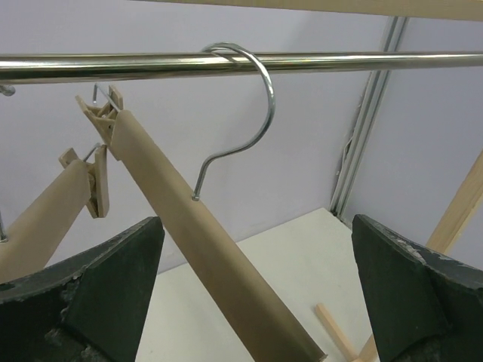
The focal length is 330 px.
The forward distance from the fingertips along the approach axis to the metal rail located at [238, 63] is 4.5 cm.
